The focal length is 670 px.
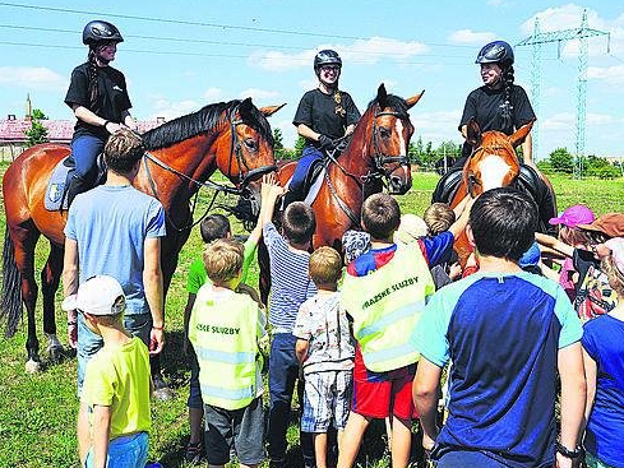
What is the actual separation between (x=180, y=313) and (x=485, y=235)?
25.8 ft

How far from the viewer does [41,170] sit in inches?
316

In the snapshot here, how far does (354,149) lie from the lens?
7069mm

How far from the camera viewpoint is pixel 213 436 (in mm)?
4243

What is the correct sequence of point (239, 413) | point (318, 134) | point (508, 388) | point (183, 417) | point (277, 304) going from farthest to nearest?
1. point (318, 134)
2. point (183, 417)
3. point (277, 304)
4. point (239, 413)
5. point (508, 388)

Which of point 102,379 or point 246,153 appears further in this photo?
point 246,153

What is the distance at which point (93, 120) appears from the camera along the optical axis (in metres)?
6.54

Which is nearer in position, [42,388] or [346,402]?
[346,402]

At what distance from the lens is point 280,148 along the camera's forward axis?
188 feet

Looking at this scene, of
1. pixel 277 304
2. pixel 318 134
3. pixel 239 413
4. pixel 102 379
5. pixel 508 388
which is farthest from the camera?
pixel 318 134

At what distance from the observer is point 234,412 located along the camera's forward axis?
166 inches

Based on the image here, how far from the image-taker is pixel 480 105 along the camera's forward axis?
296 inches

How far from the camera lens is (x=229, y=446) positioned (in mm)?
4326

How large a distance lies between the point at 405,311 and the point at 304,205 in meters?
1.23

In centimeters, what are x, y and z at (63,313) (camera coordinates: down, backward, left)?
(122, -1023, 384)

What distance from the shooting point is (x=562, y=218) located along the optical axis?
213 inches

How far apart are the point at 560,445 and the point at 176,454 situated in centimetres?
348

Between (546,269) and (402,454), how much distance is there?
2.20m

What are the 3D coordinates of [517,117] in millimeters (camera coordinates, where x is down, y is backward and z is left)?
(-1271, -7378, -2247)

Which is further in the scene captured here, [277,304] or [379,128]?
[379,128]

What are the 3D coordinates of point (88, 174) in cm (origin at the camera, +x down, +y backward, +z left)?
(-61, -673, 226)

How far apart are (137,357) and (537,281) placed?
2.07 metres

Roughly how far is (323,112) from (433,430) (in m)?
5.55
